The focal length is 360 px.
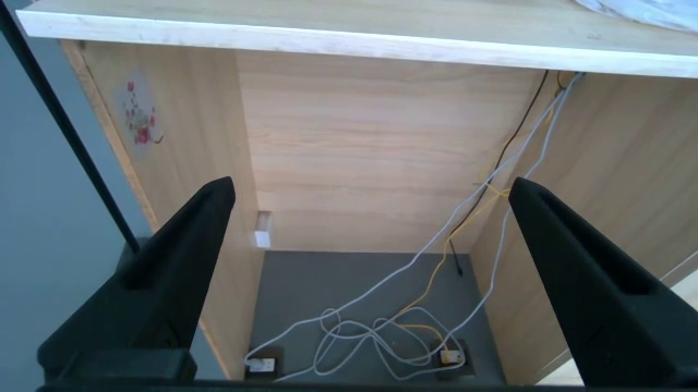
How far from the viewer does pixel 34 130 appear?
138.6cm

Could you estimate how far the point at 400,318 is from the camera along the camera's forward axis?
3.767 feet

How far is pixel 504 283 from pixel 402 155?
480 millimetres

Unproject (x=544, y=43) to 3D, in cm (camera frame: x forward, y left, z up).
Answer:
(29.4, -15.0, 13.1)

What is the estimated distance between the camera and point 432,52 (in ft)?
0.95

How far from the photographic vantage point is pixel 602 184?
0.74m

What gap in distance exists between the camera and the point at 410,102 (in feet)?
2.87

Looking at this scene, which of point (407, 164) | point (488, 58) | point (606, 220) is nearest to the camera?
point (488, 58)

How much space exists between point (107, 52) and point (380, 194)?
2.682ft

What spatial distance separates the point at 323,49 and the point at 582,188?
0.72 m

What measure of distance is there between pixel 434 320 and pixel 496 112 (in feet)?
2.08

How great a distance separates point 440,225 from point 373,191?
27.8cm

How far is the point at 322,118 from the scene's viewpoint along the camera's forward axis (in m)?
0.89

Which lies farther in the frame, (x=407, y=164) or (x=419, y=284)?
(x=419, y=284)

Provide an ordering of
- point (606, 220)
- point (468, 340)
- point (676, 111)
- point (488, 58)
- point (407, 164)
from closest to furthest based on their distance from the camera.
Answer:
point (488, 58), point (676, 111), point (606, 220), point (407, 164), point (468, 340)

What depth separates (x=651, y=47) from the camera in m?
0.31

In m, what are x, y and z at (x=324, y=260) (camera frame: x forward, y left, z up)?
(1.248, 0.097, -0.175)

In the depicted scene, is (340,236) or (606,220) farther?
(340,236)

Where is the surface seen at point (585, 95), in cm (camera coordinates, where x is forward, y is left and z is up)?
(78.5, -48.2, 23.9)

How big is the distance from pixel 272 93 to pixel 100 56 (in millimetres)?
524

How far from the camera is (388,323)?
113.4 centimetres

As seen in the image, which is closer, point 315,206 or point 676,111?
point 676,111

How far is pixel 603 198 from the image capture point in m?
0.74
